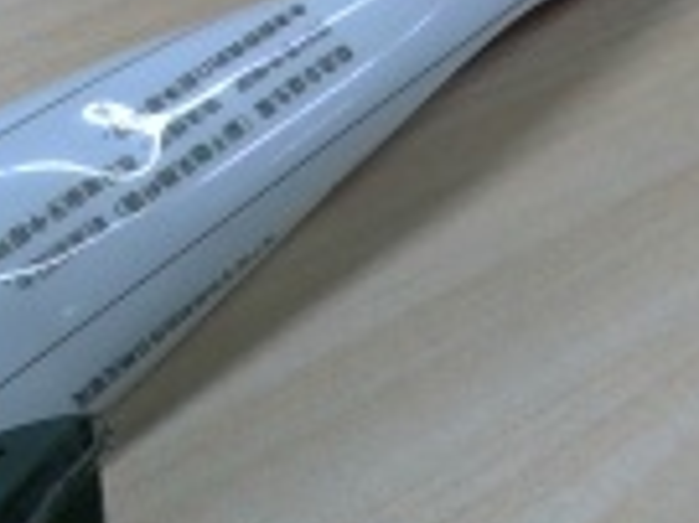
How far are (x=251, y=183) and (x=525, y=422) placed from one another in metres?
0.04

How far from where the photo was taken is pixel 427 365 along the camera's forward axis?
0.483ft

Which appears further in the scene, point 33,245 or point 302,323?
point 302,323

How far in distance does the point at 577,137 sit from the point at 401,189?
0.03m

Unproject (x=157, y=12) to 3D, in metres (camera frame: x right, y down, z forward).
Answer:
(-0.031, -0.040, 0.192)

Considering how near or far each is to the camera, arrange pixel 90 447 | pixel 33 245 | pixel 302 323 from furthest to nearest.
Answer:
pixel 302 323, pixel 33 245, pixel 90 447

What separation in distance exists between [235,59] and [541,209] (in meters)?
0.05

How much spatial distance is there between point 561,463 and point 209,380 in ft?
0.15

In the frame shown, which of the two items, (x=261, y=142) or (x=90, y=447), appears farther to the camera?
(x=261, y=142)

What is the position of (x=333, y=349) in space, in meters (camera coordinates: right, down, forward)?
(-0.002, 0.012, 0.149)

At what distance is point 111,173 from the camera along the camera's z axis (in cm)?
13.4

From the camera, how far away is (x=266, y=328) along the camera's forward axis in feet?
0.50

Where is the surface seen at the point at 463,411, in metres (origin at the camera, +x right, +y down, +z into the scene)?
(0.015, 0.019, 0.143)

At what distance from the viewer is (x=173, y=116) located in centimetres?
13.8

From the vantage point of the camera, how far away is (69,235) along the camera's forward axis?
0.430 ft

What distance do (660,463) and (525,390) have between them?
0.064ft

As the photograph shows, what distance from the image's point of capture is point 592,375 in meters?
0.15

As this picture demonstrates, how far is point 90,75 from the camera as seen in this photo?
0.467ft

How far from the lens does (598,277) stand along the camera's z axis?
15.6cm

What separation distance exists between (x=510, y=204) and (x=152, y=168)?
55 millimetres

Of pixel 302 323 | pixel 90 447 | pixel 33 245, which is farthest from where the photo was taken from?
pixel 302 323

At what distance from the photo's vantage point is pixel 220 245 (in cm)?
13.8
